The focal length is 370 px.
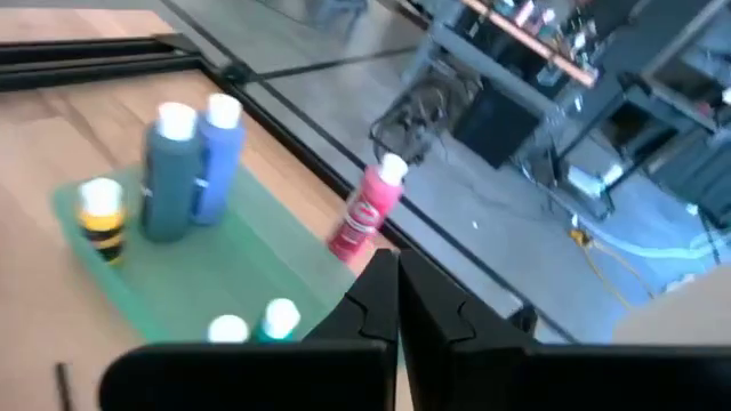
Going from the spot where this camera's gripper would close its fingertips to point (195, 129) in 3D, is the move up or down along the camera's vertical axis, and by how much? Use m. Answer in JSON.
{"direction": "up", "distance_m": 0.088}

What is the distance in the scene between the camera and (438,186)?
2356 mm

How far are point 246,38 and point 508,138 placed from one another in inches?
79.05

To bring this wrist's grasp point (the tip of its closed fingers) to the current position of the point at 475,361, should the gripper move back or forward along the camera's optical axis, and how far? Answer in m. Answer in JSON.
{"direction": "back", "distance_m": 0.057}

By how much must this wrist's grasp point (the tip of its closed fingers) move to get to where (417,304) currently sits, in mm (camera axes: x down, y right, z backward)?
(3, 1, 30)

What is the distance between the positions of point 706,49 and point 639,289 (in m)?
1.710

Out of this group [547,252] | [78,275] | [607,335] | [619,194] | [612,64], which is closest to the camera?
[78,275]

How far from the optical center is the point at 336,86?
8.748 feet

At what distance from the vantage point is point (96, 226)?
322 mm

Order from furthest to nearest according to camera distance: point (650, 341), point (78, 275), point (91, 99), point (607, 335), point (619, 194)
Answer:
point (619, 194)
point (607, 335)
point (91, 99)
point (78, 275)
point (650, 341)

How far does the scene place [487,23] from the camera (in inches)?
104.78

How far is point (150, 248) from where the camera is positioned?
402 millimetres

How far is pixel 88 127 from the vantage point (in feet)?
1.556

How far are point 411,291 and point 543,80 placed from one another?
9.858 ft

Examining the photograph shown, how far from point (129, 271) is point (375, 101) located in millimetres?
2554

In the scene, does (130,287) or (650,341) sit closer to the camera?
(650,341)

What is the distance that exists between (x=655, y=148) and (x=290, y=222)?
347.3 cm

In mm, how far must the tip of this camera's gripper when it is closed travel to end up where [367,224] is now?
345

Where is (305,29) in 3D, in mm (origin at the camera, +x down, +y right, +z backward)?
(-1467, -489, -3116)

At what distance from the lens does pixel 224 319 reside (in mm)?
283

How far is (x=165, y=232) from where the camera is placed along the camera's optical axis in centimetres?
39.9

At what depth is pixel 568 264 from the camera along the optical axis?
7.857ft

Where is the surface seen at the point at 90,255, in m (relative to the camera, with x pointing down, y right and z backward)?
(0.046, -0.238, -0.321)

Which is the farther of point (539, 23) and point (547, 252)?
point (539, 23)

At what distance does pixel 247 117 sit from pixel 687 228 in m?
4.707

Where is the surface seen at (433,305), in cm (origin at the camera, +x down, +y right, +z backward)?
(2.0, 1.3, -7.2)

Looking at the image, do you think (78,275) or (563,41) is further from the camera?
(563,41)
